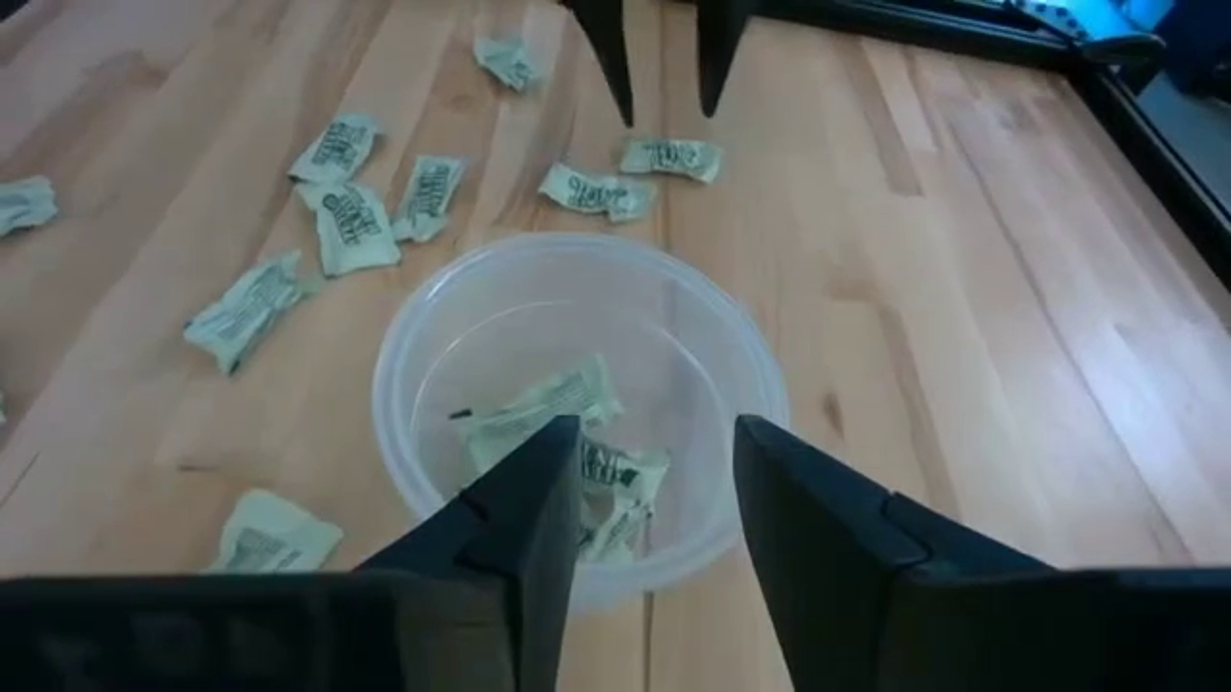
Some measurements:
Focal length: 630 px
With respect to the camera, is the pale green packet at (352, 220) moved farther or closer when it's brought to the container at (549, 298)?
closer

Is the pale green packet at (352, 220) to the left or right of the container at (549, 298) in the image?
left

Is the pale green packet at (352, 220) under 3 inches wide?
yes

